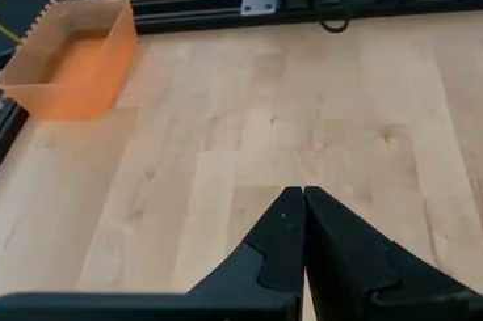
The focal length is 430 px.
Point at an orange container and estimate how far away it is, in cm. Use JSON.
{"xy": [53, 93], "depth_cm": 51.1}
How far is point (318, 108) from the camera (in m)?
0.505
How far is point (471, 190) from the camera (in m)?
0.405
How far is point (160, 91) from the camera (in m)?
0.564
